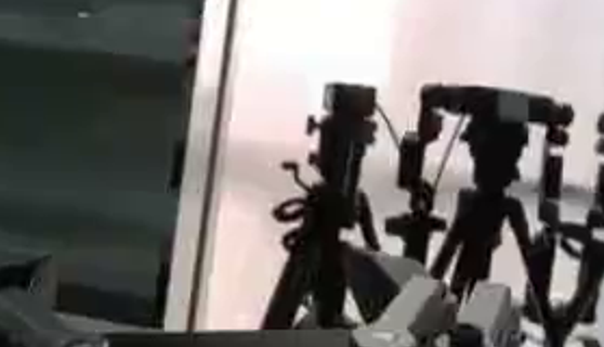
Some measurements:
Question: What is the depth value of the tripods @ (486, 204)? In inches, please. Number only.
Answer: 50.8

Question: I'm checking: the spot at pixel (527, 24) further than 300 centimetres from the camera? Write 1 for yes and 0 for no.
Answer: 0

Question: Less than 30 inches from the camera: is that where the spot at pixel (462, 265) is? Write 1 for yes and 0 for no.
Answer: 0

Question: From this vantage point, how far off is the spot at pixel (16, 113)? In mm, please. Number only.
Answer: 1420

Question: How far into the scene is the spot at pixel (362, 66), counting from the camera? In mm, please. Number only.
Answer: 1642

